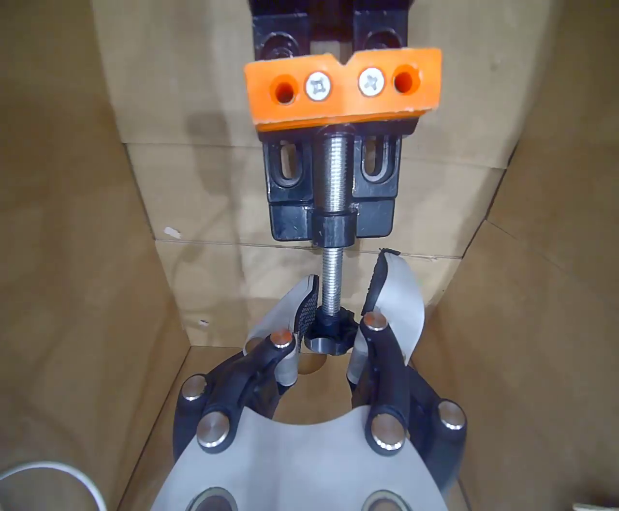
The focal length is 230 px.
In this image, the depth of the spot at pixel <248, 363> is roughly 8 cm.
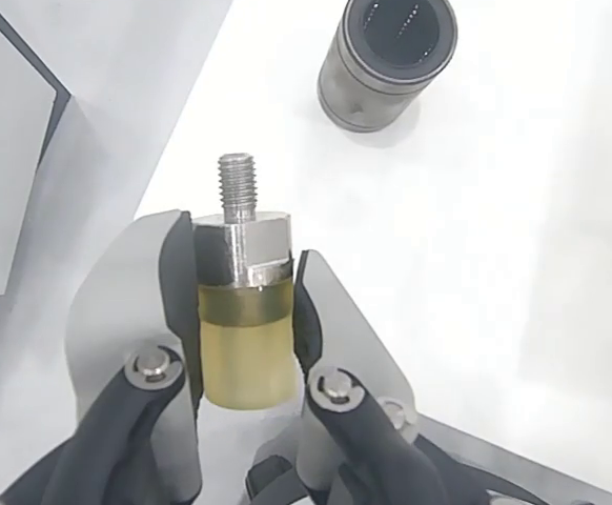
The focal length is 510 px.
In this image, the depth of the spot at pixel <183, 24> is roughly 89 cm.
